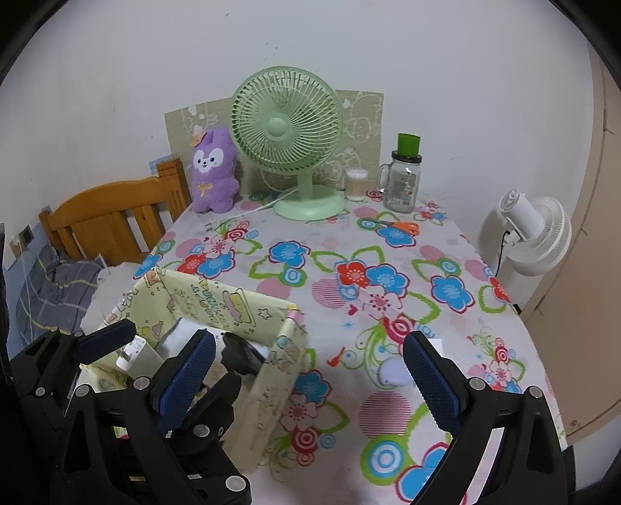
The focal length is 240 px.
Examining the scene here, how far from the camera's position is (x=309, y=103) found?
32.8cm

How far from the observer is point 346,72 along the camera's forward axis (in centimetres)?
44.1

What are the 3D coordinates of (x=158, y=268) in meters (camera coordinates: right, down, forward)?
(-0.180, 0.003, 0.248)

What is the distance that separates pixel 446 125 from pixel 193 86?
0.700 metres

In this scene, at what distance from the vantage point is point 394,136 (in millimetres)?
545

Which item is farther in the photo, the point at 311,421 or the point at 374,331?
the point at 374,331

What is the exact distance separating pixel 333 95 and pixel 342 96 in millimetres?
220

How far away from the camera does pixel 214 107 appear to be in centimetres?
49.2

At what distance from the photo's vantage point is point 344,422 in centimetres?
20.6

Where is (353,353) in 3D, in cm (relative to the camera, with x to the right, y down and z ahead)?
(5.4, 10.5, 27.0)

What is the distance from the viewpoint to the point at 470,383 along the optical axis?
0.209 ft

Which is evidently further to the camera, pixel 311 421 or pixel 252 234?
pixel 252 234

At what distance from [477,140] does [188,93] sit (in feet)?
2.756

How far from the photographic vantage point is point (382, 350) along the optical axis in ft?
0.885

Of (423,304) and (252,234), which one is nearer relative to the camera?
(423,304)

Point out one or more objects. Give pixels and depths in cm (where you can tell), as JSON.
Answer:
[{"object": "white fan", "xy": [532, 229]}, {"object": "green desk fan", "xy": [289, 131], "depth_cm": 35.9}, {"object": "white charger plug", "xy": [134, 354], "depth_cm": 19.7}, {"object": "small lilac-white case", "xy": [392, 370], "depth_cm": 23.6}, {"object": "box", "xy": [280, 373], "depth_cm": 17.6}, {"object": "purple plush", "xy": [213, 171], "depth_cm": 51.5}]

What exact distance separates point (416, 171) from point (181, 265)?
0.530 m

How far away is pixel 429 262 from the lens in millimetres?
393
